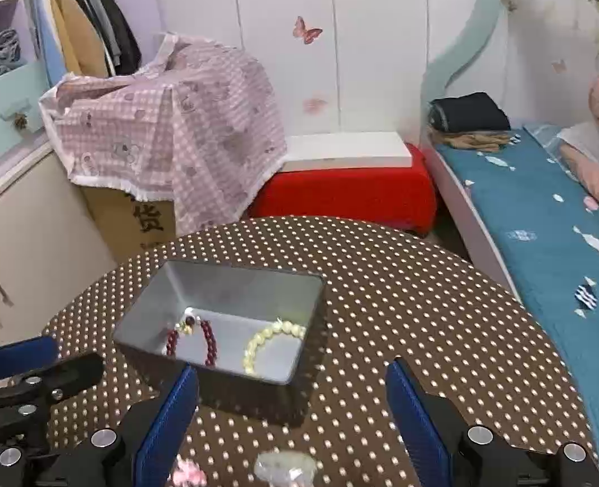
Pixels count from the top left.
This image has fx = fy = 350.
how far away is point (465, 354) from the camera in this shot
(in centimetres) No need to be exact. The z-distance from the camera to point (465, 354) is 26 cm.
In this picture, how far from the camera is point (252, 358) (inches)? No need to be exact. The z-distance from the camera to point (252, 358) is 11 in.
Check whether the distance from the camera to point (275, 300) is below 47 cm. Yes
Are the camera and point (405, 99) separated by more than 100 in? No
